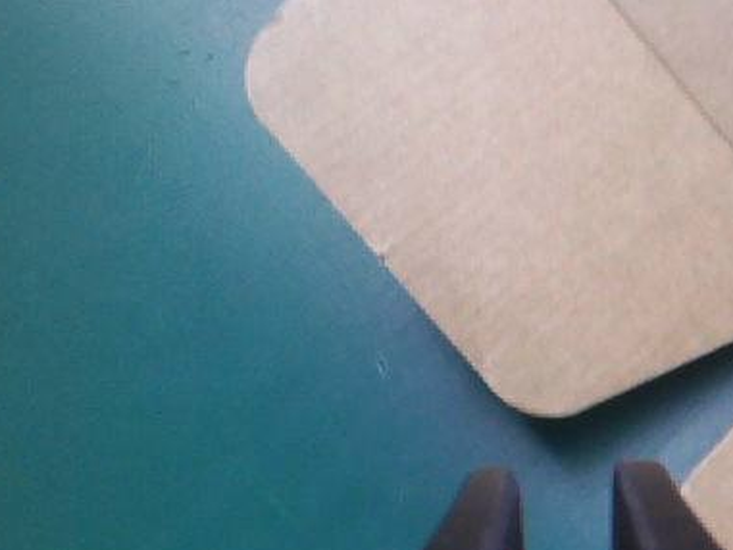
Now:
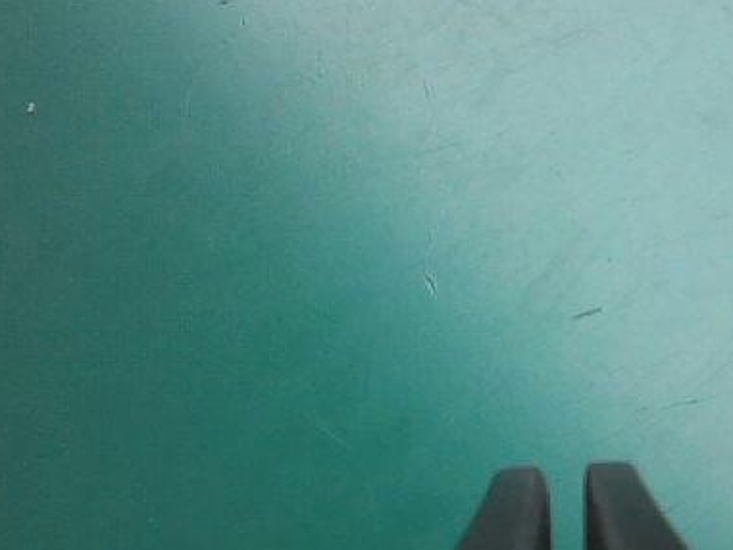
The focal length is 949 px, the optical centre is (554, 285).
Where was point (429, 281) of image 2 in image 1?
[381, 367]
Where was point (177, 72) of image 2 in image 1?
[129, 154]
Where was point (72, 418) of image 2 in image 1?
[24, 502]
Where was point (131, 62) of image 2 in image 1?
[82, 143]
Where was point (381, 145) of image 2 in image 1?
[334, 232]
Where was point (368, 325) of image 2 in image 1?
[321, 410]
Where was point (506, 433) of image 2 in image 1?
hidden
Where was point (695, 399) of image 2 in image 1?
hidden
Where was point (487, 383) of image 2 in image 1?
[438, 467]
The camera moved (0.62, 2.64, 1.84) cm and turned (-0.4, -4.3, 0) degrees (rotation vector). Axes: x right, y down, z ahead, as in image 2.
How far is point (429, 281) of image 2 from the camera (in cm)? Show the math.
In image 1: (381, 367)
Lens distortion: small
Corrected for the turn = (381, 367) rotated by (0.4, 4.3, 0) degrees = (454, 359)
Parallax in y = 359 - 281 = 78 px
Pixels from centre = 359 - 285 = 74 px
Depth = (focal length * move down - pixels from centre * move ahead) / parallax = (949 * 2.64 - 74 * 1.84) / 78 = (2505.36 - 136.16) / 78 = 2369.2 / 78 = 30.4 cm
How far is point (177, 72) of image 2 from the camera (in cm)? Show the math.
In image 1: (129, 154)
Lens distortion: small
Corrected for the turn = (129, 154) rotated by (0.4, 4.3, 0) degrees = (212, 151)
Parallax in y = 151 - 72 = 79 px
Pixels from centre = 151 - 285 = -134 px
Depth = (focal length * move down - pixels from centre * move ahead) / parallax = (949 * 2.64 - (-134) * 1.84) / 79 = (2505.36 - (-246.56)) / 79 = 2751.92 / 79 = 34.8 cm
